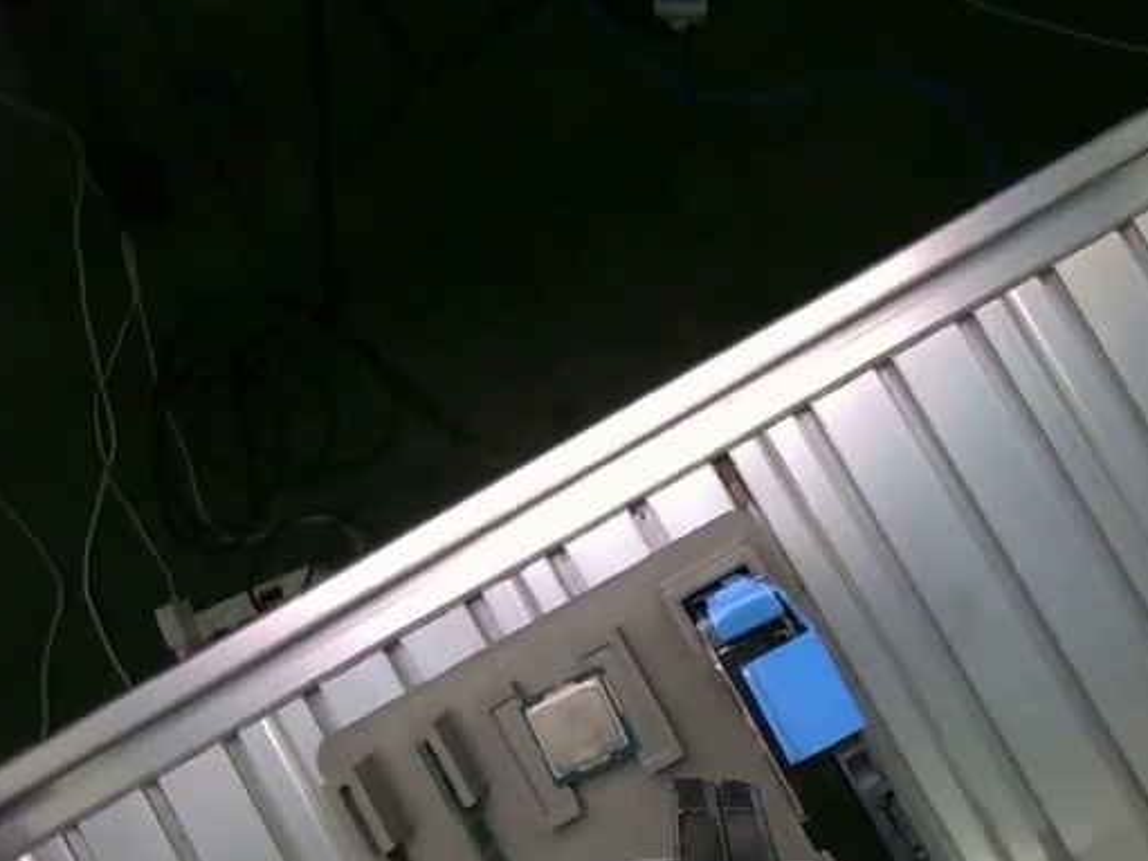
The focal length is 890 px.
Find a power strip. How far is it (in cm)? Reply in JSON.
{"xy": [183, 621], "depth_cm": 120.5}
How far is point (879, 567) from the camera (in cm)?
37.1
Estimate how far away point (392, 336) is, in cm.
122.6
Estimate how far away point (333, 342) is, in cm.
122.9
